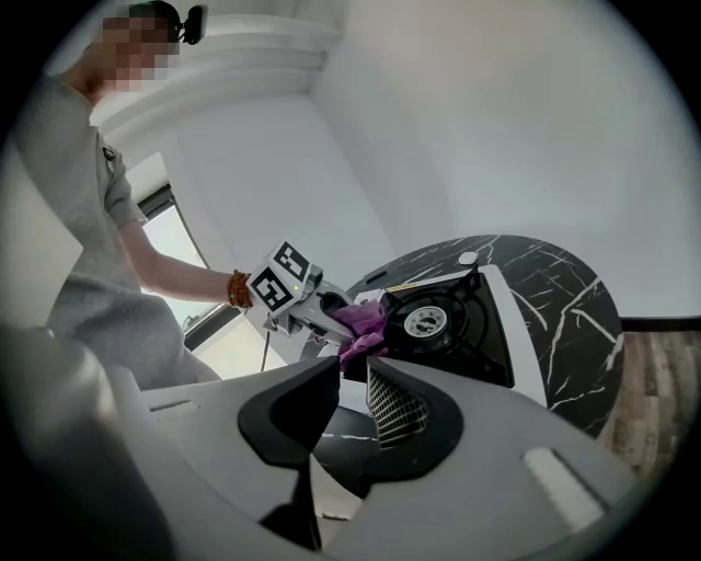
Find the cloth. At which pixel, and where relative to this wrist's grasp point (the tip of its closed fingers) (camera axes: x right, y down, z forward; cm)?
(364,323), offset (2.6, 2.1, 14.6)

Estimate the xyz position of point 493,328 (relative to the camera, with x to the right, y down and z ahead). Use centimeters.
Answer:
(17.6, 6.4, 16.4)

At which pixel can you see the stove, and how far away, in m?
[498, 330], 0.157 m

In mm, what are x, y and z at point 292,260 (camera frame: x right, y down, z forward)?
(-83, -23, 223)

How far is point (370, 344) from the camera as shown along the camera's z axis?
0.741ft

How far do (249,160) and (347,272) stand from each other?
84.9 cm

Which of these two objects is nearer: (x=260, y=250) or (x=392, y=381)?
(x=392, y=381)

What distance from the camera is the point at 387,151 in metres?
0.817

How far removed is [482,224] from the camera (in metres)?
0.681

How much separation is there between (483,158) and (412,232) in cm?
59.9

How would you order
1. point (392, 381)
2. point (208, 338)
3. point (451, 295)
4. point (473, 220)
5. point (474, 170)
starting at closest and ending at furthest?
point (392, 381), point (451, 295), point (474, 170), point (473, 220), point (208, 338)

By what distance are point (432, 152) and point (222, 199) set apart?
1.036 m

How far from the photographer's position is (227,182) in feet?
2.049

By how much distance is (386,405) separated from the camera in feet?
0.273

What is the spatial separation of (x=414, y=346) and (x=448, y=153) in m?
0.866

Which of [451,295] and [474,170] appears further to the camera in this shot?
[474,170]

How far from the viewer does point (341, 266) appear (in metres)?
0.998

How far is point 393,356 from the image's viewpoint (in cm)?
21.4

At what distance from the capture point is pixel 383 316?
10.44 inches
